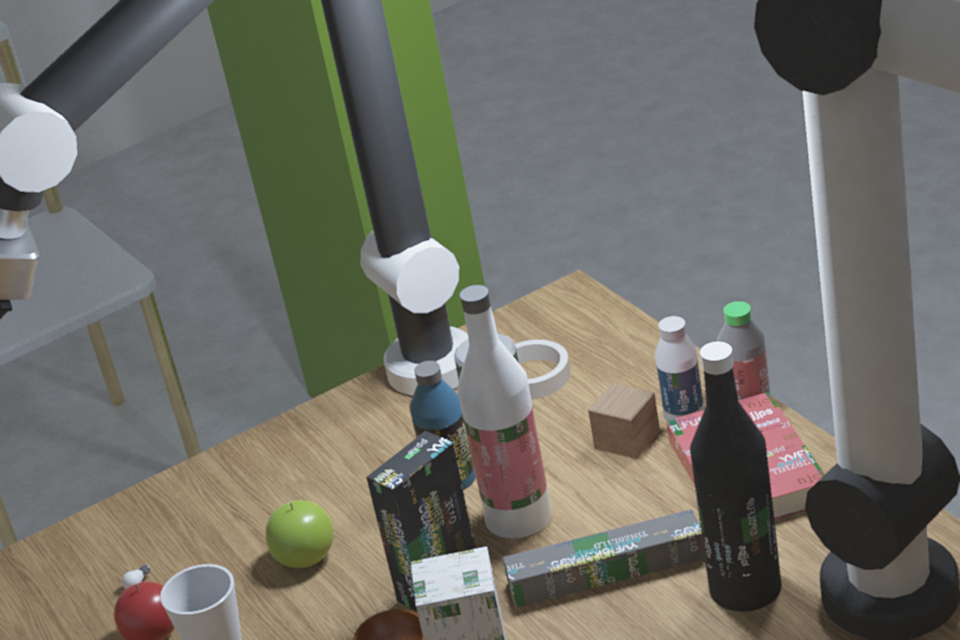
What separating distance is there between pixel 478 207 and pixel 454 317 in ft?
3.444

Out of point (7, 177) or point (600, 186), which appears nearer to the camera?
point (7, 177)

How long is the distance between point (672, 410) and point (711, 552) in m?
0.326

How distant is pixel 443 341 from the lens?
2460mm

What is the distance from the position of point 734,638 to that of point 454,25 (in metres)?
3.540

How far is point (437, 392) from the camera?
2234mm

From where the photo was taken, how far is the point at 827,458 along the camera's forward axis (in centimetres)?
223.4

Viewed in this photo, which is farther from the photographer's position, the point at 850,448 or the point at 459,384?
the point at 459,384

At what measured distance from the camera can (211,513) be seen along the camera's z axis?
92.12 inches

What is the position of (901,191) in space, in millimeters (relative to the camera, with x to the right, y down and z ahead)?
(370, -113, 1749)

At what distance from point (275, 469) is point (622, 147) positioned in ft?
7.825

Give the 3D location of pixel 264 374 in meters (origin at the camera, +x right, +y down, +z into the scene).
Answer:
(-0.442, 0.112, 4.078)

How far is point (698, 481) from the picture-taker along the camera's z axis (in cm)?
198.0

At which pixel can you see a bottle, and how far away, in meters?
(733, 493), 1.963 meters

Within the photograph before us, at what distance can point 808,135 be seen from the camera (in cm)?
174.1

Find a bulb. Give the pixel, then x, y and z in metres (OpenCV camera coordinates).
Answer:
(135, 576), at (-0.387, 0.288, 2.235)

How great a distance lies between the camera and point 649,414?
7.535 ft

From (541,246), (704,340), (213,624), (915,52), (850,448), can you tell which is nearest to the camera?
(915,52)

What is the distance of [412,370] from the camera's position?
2.458 meters
